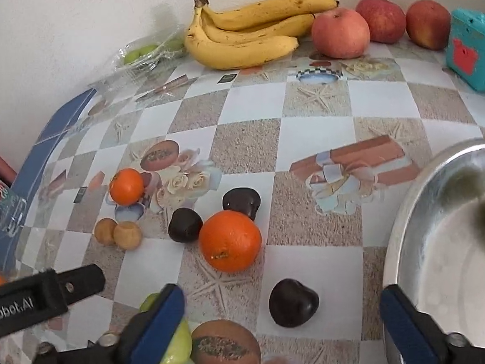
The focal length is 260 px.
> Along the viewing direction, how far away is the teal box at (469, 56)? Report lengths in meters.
Its depth is about 0.185 meters.
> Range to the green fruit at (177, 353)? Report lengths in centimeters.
Somewhere near 12.8 centimeters.
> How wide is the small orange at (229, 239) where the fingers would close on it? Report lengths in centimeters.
3.8 centimeters
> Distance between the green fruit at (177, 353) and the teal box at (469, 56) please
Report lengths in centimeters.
Best guess: 38.4 centimeters.
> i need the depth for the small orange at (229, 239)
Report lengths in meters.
Approximately 0.148 meters.
